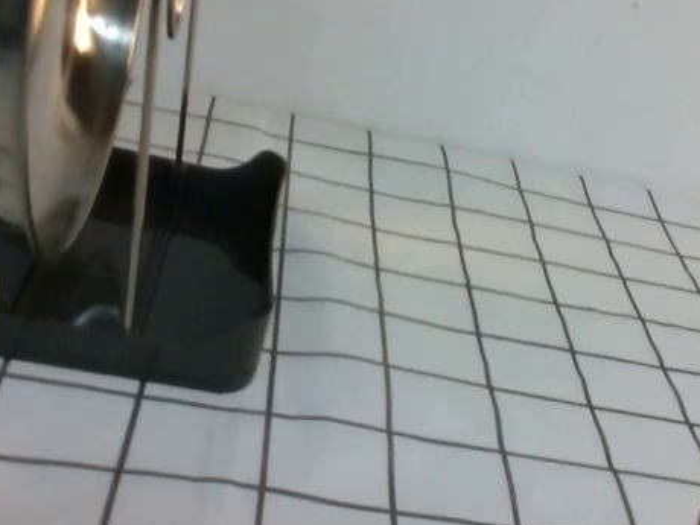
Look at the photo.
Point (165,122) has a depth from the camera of 55.1 centimeters.
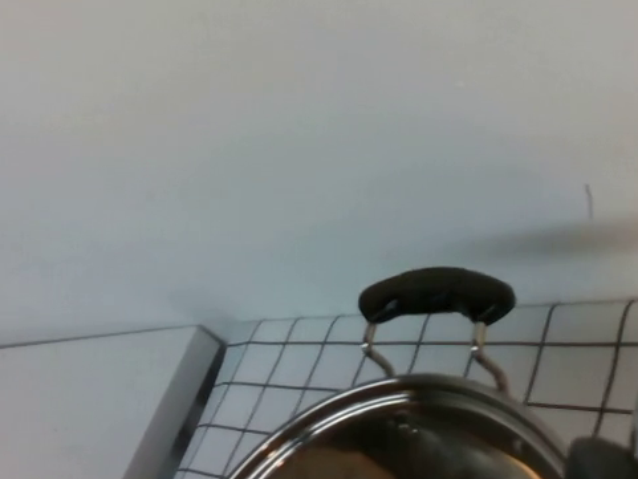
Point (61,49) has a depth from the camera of 49.8 centimeters.
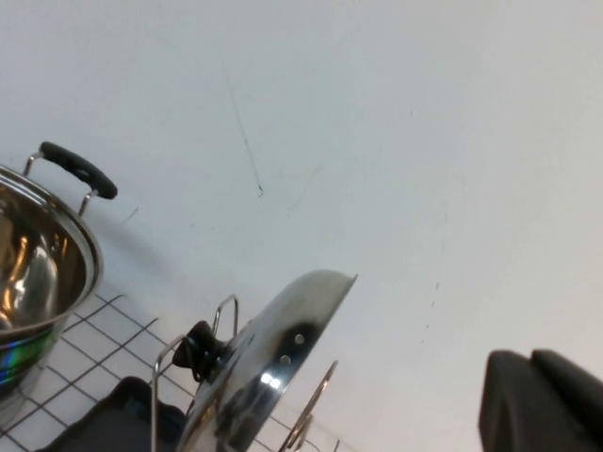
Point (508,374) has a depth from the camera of 10.4 centimeters.
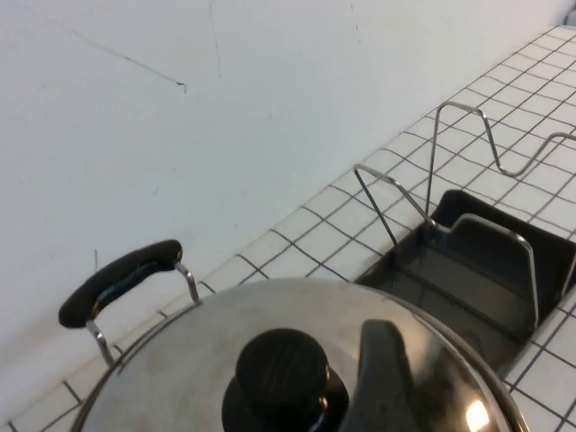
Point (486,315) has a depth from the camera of 49.8 centimeters.
